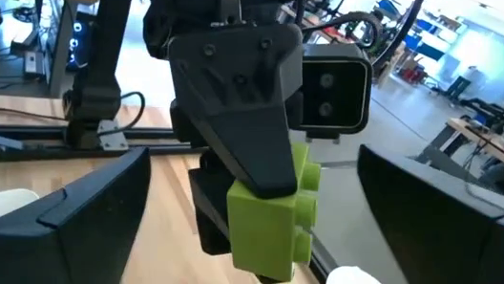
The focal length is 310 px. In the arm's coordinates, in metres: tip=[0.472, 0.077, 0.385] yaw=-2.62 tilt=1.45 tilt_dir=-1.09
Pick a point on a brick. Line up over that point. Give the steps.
Brick: at (274, 221)
Going straight down, the gripper lands at: (263, 164)
Gap right in the picture ~ 0.002 m
Gap up in the picture ~ -0.023 m
Picture right, in the arm's axes = (cos(yaw), sin(yaw)) = (cos(-2.62), sin(-2.62)) = (-0.867, -0.498)
Picture up, in the arm's axes = (-sin(yaw), cos(yaw)) = (0.498, -0.867)
Move = gap right * picture right + gap up * picture up = 0.002 * (-0.867, -0.498) + (-0.023) * (0.498, -0.867) = (-0.013, 0.019) m
Target = tip + move = (0.472, 0.077) + (-0.013, 0.019) = (0.459, 0.096) m
Distance to move = sqrt((-0.013)**2 + 0.019**2) = 0.023 m
Lined up already (within 0.02 m)? 0.023 >= 0.02, so no
